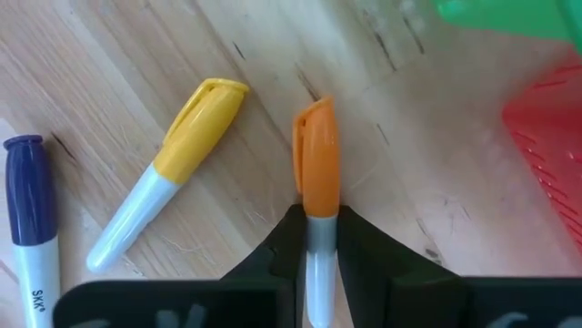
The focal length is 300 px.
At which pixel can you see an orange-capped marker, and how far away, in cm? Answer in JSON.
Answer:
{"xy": [316, 156], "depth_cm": 9.0}

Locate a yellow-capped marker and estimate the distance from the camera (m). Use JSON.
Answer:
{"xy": [185, 145], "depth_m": 0.083}

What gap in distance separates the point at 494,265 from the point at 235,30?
0.390 ft

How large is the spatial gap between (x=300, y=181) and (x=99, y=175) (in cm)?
6.7

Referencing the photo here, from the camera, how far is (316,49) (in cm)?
8.5

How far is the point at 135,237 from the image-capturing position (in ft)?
0.319

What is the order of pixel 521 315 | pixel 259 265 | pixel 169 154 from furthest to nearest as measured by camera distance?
pixel 169 154 → pixel 259 265 → pixel 521 315

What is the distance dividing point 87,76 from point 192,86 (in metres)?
0.031

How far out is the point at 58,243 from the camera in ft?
0.345

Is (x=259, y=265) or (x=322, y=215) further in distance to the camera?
(x=322, y=215)

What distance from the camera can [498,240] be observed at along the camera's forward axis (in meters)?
0.103

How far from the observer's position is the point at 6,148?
0.088 meters

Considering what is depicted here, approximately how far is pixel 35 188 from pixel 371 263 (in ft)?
0.337

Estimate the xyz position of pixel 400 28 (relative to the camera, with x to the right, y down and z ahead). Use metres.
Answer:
(0.031, -0.039, 0.083)

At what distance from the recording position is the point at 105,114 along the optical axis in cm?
9.1

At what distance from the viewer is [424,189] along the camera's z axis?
97 mm

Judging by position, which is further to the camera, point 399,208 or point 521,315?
point 399,208

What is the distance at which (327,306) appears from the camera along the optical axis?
4.09 inches

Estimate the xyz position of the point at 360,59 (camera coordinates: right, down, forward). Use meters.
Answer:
(0.020, -0.031, 0.085)
